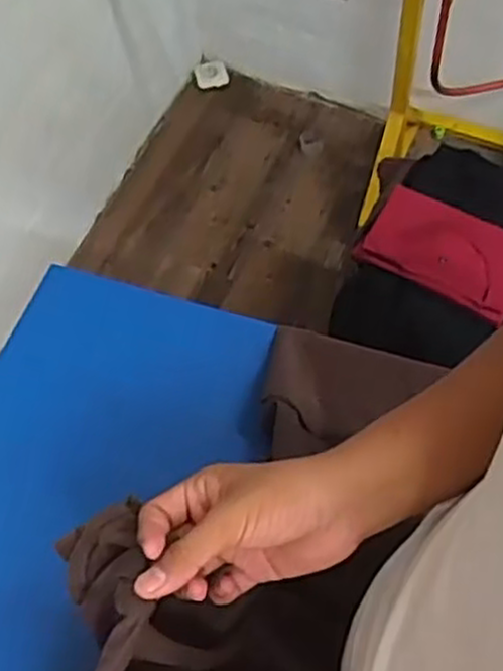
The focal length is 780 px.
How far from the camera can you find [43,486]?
2.826 feet

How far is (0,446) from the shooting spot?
2.848 feet

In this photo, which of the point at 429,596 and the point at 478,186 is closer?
the point at 429,596

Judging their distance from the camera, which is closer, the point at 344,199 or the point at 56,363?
the point at 56,363

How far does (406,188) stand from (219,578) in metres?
0.877

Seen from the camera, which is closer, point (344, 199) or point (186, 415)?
point (186, 415)

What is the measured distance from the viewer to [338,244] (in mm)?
1921

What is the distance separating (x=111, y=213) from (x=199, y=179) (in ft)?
0.750

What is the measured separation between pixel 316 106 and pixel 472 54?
19.03 inches

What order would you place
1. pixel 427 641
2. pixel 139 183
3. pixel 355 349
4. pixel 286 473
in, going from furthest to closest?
pixel 139 183 → pixel 355 349 → pixel 286 473 → pixel 427 641

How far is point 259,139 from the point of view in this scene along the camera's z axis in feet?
6.650

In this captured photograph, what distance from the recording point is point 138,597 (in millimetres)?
446

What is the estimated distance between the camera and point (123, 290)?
912mm

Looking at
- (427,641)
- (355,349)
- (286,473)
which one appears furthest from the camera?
(355,349)

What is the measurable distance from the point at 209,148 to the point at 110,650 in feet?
5.486

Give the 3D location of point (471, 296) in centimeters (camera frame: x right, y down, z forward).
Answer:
(33.0, -5.8, 114.8)

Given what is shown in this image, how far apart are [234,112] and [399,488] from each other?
5.618 ft

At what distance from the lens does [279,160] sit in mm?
2003

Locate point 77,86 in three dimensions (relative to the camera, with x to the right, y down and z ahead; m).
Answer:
(-0.343, -0.497, 1.653)

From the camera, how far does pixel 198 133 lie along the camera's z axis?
2021 mm

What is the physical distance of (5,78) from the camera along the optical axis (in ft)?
4.794

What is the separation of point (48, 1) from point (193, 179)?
0.573 m

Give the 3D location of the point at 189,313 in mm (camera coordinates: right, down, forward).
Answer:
(-68, -23, 894)
